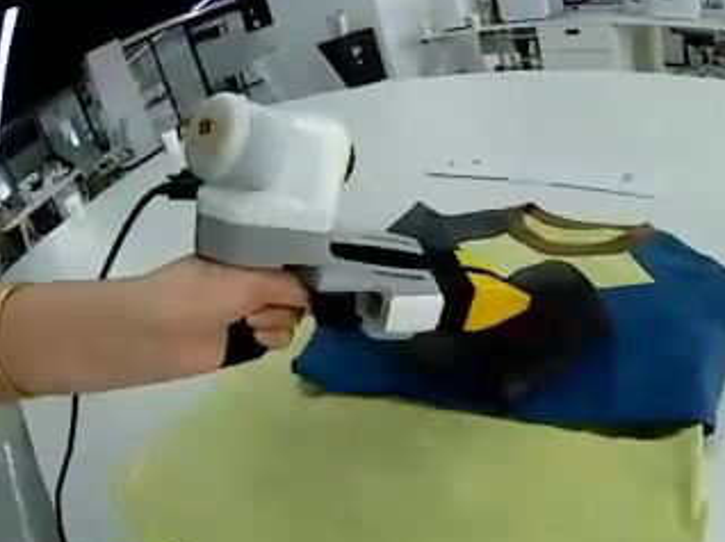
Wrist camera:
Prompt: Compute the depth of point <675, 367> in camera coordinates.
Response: Approx. 23.3 centimeters.

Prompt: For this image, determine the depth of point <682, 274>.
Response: Approx. 30.7 centimeters.

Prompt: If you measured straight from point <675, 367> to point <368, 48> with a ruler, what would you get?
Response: Approx. 281.7 centimeters.

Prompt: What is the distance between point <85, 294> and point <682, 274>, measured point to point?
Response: Approx. 38.3 centimeters.

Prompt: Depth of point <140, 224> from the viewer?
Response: Approx. 97.1 centimeters.

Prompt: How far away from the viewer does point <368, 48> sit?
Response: Approx. 267.6 centimeters.

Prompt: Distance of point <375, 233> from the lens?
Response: Approx. 27.8 centimeters.

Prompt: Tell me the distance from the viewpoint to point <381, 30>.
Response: Approx. 266.6 centimeters.

